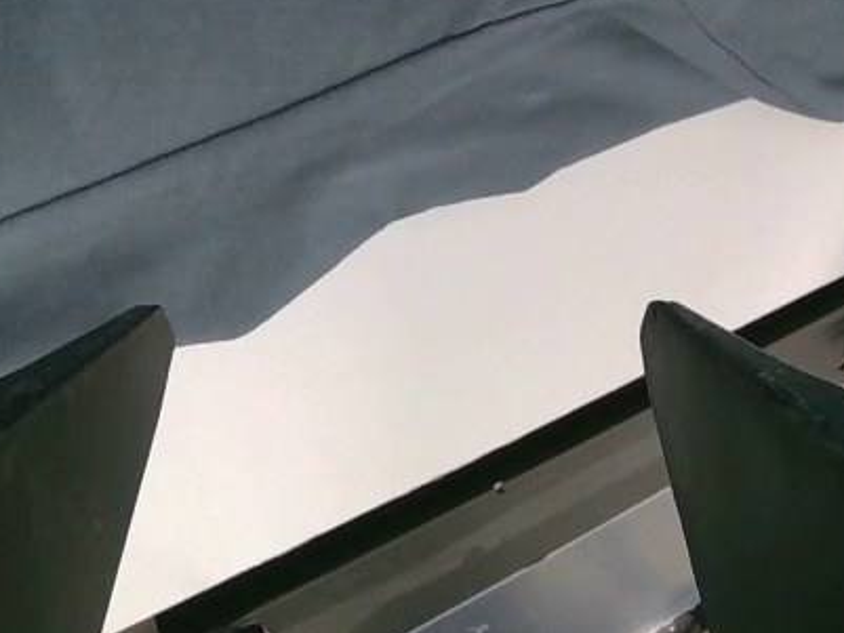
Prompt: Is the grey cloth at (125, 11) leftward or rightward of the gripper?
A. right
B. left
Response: B.

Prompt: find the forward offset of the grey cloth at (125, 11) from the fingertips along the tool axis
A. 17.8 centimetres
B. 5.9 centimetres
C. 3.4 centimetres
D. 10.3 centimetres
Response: B.

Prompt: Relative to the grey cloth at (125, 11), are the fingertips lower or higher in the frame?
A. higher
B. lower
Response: B.

